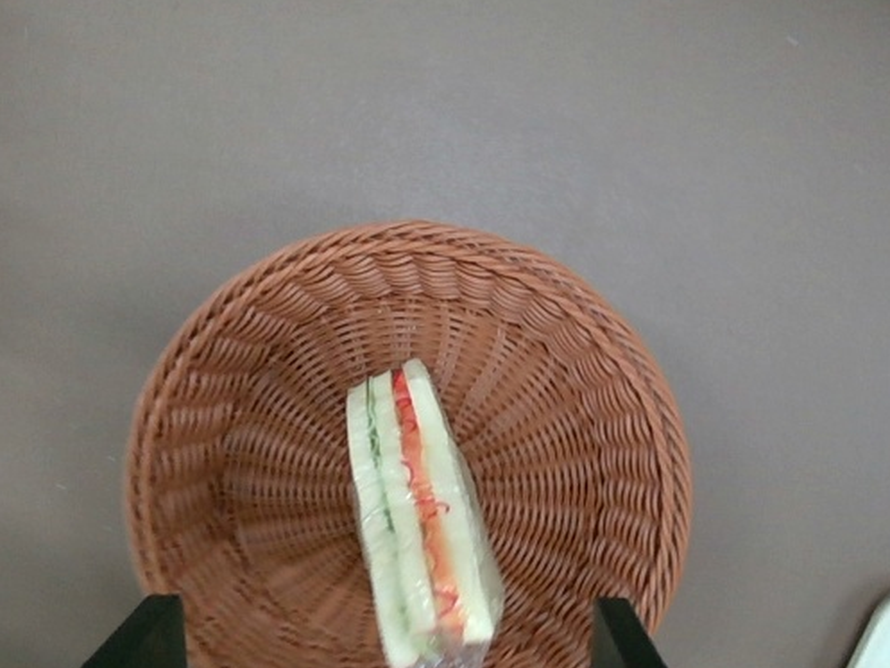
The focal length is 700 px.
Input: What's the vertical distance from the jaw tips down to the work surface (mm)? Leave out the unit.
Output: 244
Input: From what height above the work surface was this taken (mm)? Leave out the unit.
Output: 397
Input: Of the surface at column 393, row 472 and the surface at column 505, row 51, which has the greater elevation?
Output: surface at column 393, row 472
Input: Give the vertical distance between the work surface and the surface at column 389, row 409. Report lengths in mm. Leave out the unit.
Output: 46
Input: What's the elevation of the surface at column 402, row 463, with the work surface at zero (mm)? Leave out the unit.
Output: 71
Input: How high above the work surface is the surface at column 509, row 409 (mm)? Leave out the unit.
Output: 16
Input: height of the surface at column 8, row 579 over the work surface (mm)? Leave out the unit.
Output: 0
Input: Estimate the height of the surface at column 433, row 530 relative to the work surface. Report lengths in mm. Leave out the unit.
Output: 99
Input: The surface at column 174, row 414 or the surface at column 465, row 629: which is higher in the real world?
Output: surface at column 465, row 629
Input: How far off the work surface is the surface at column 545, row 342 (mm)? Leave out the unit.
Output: 15
